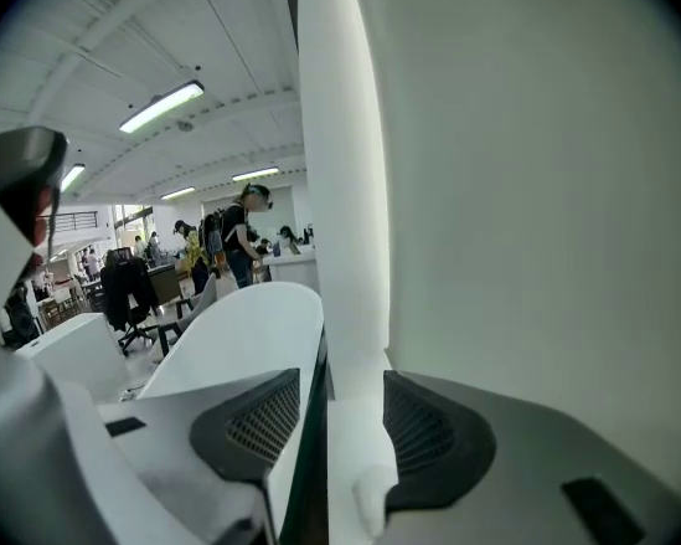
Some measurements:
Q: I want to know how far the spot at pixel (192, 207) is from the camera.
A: Maybe 4154 millimetres.
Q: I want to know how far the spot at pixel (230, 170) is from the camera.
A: Maybe 3443 millimetres.
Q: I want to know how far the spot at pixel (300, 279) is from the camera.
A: Maybe 1463 millimetres.
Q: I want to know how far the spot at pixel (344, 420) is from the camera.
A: Maybe 438 millimetres.
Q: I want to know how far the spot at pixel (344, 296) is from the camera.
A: Maybe 460 millimetres.
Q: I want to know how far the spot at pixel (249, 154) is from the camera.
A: Maybe 3244 millimetres.
